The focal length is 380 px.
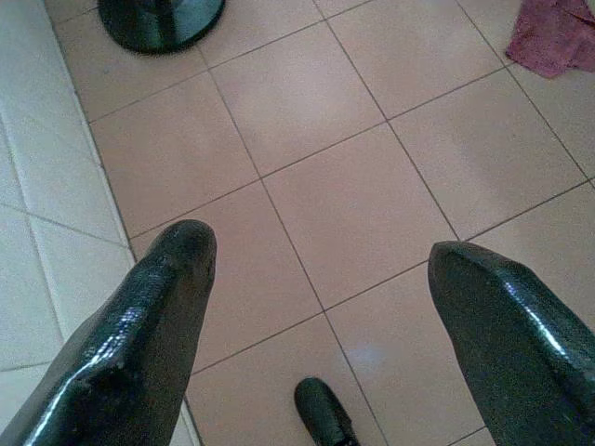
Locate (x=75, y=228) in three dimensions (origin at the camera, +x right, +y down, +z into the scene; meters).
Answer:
(-0.346, 0.011, 0.580)

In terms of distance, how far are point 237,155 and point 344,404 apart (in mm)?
518

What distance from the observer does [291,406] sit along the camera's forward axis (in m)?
0.660

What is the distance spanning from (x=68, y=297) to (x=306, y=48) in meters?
0.668

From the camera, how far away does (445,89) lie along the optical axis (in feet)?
2.606

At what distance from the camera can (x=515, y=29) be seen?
2.669ft

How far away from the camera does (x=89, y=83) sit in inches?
33.39

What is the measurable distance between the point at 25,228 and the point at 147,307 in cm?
51.0

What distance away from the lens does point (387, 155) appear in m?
0.768

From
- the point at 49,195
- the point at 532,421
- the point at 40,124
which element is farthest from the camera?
the point at 40,124

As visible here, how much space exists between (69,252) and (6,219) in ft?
0.331

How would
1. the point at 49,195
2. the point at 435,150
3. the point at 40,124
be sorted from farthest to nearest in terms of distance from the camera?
the point at 435,150 → the point at 40,124 → the point at 49,195

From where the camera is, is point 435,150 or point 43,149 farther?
point 435,150

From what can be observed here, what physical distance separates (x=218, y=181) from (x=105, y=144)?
0.879 feet

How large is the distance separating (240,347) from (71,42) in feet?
2.609

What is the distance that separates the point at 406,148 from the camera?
77.0 cm

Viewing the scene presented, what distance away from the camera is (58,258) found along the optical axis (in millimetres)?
494

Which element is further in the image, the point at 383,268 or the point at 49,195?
the point at 383,268

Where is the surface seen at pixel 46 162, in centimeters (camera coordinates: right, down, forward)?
(-39.8, -9.2, 58.9)

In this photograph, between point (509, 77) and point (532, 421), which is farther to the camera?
point (509, 77)

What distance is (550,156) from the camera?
2.462 ft

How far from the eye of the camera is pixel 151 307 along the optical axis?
0.062 meters

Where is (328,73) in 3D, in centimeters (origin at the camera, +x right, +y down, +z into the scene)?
(6.1, -31.8, 81.5)
